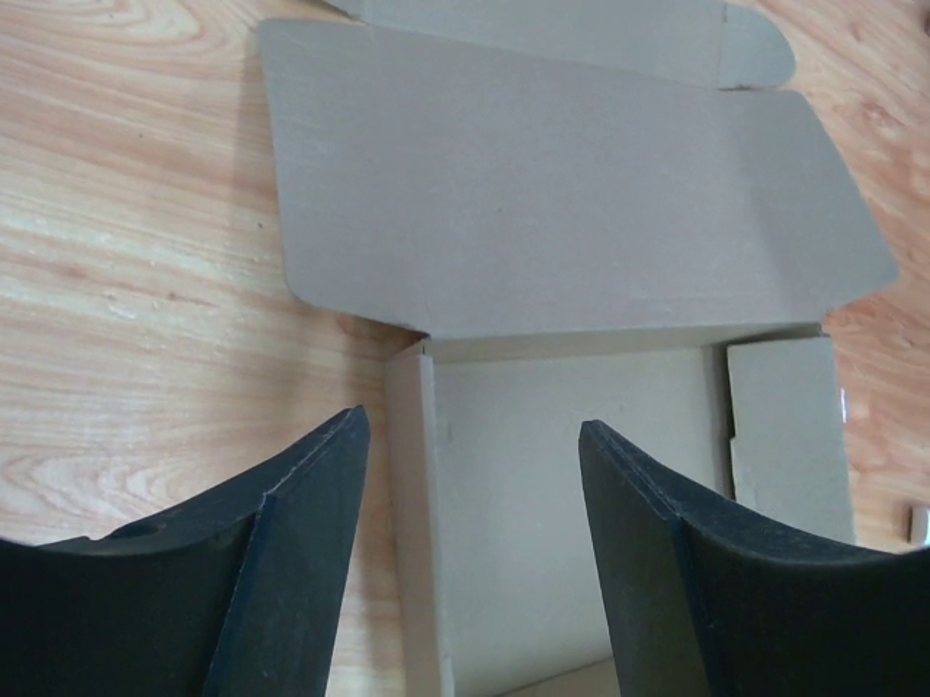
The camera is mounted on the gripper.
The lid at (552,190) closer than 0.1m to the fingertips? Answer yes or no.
No
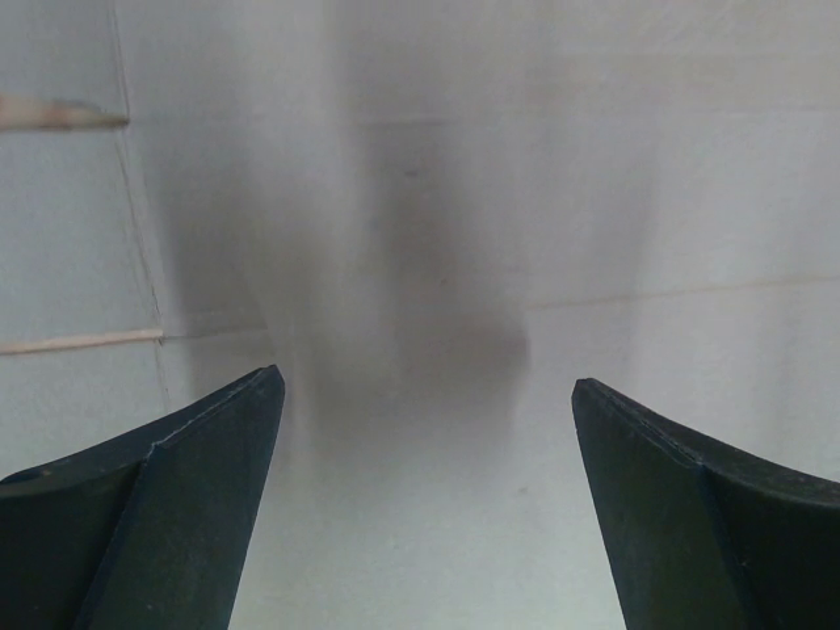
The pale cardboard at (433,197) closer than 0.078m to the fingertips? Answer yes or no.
Yes
